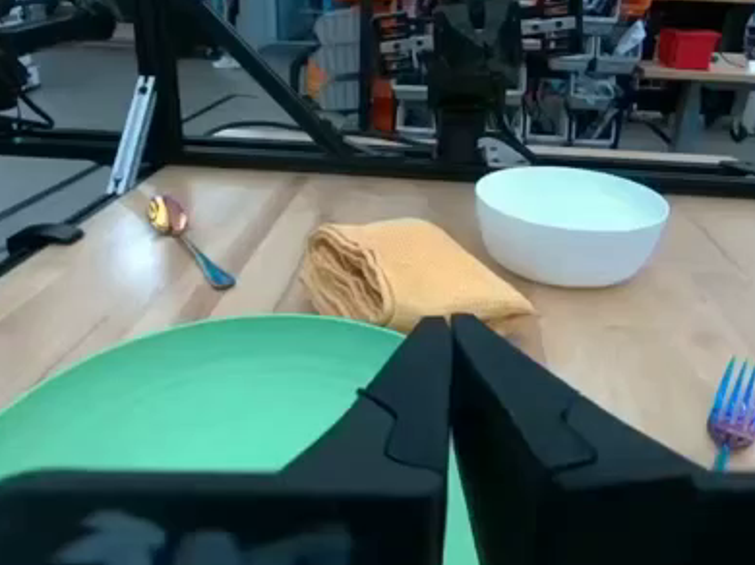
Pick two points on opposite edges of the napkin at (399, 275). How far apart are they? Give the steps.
True span ≈ 14.1 cm
Edges: (301, 275), (496, 275)
Span in pixels = 496 - 301 = 195 px
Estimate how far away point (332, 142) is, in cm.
75.2
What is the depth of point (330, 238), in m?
0.437
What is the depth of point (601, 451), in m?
0.060
